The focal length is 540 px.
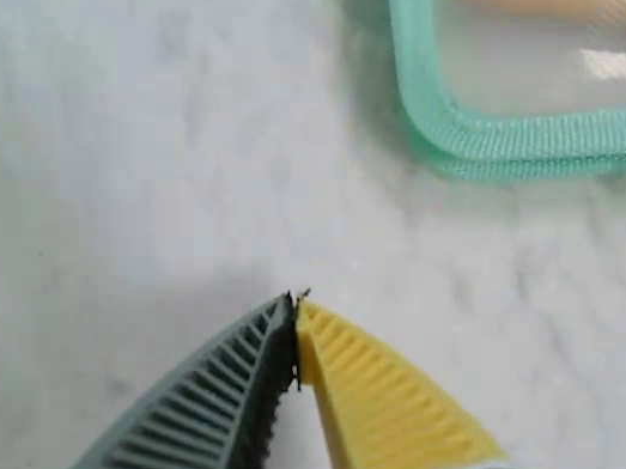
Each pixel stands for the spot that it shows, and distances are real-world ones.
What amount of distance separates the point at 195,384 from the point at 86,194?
0.108m

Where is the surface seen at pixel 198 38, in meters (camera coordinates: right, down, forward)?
(-0.041, -0.070, 0.194)

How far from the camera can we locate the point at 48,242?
7.36 inches

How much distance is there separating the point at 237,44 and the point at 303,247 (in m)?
0.077

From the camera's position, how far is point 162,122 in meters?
0.190

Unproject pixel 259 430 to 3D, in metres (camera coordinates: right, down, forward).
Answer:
(-0.010, 0.036, 0.101)

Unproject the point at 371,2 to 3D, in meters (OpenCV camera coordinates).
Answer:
(0.021, -0.083, 0.192)

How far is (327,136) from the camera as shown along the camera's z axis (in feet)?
0.610

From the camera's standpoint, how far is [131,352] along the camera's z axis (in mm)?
178

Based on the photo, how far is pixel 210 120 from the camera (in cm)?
18.9

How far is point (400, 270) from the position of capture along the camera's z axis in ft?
0.583

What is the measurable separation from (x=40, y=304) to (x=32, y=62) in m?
0.088

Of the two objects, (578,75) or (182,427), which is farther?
(578,75)

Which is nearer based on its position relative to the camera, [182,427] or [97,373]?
[182,427]

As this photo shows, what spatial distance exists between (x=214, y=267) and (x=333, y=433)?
93mm

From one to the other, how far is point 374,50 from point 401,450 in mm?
143

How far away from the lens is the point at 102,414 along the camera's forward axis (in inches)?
6.94

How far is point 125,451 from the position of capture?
8.8cm

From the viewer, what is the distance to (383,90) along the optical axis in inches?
7.36

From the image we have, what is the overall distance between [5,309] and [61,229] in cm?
3.2
